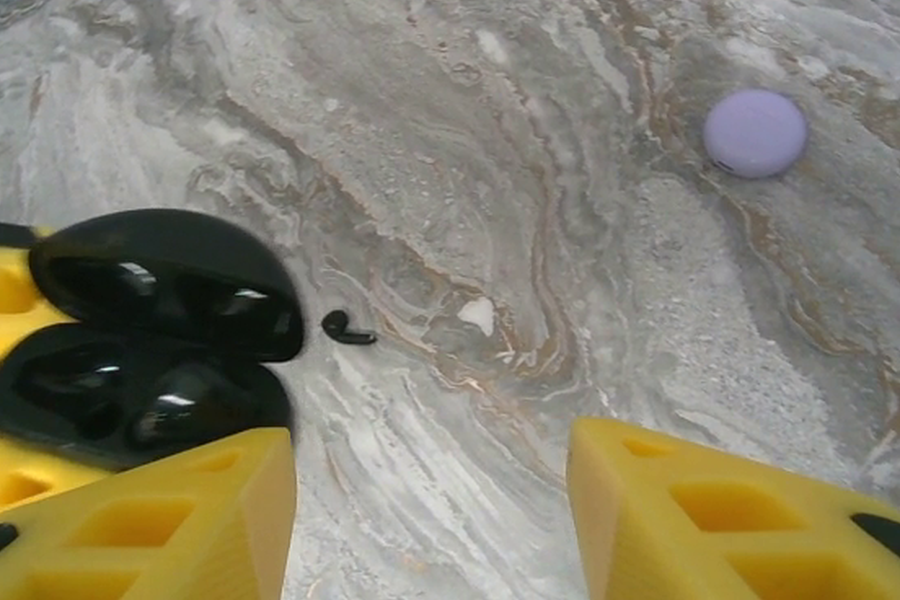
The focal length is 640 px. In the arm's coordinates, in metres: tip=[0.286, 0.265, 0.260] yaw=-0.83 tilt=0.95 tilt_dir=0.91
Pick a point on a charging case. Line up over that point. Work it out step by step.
Charging case: at (144, 349)
Where the gripper would land: (551, 505)
Gap right in the picture ≈ -0.048 m
Gap up in the picture ≈ 0.018 m
Picture right, in the arm's axes = (cos(yaw), sin(yaw)) = (cos(-0.83), sin(-0.83)) = (0.675, -0.738)
Picture up, in the arm's axes = (-sin(yaw), cos(yaw)) = (0.738, 0.675)
Move = gap right × picture right + gap up × picture up = -0.048 × (0.675, -0.738) + 0.018 × (0.738, 0.675) = (-0.019, 0.048) m
Target = tip + move = (0.286, 0.265) + (-0.019, 0.048) = (0.267, 0.313) m
Length of the move = √((-0.019)² + 0.048²) = 0.052 m
Already lined up (within 0.02 m)? 0.052 ≥ 0.02, so no
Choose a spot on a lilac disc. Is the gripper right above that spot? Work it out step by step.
Lilac disc: at (757, 132)
Where the gripper would land: (551, 505)
Gap right in the picture ≈ 0.126 m
Gap up in the picture ≈ 0.175 m
Picture right, in the arm's axes = (cos(yaw), sin(yaw)) = (cos(-0.83), sin(-0.83)) = (0.675, -0.738)
Picture up, in the arm's axes = (-sin(yaw), cos(yaw)) = (0.738, 0.675)
Move = gap right × picture right + gap up × picture up = 0.126 × (0.675, -0.738) + 0.175 × (0.738, 0.675) = (0.214, 0.025) m
Target = tip + move = (0.286, 0.265) + (0.214, 0.025) = (0.500, 0.290) m
Length of the move = √(0.214² + 0.025²) = 0.215 m
Lined up (within 0.02 m)? 0.215 ≥ 0.02, so no
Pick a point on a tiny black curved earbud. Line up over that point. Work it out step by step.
Tiny black curved earbud: at (336, 323)
Where the gripper would land: (551, 505)
Gap right in the picture ≈ -0.110 m
Gap up in the picture ≈ 0.096 m
Picture right, in the arm's axes = (cos(yaw), sin(yaw)) = (cos(-0.83), sin(-0.83)) = (0.675, -0.738)
Picture up, in the arm's axes = (-sin(yaw), cos(yaw)) = (0.738, 0.675)
Move = gap right × picture right + gap up × picture up = -0.110 × (0.675, -0.738) + 0.096 × (0.738, 0.675) = (-0.003, 0.146) m
Target = tip + move = (0.286, 0.265) + (-0.003, 0.146) = (0.283, 0.411) m
Length of the move = √((-0.003)² + 0.146²) = 0.146 m
Already lined up (within 0.02 m)? 0.146 ≥ 0.02, so no
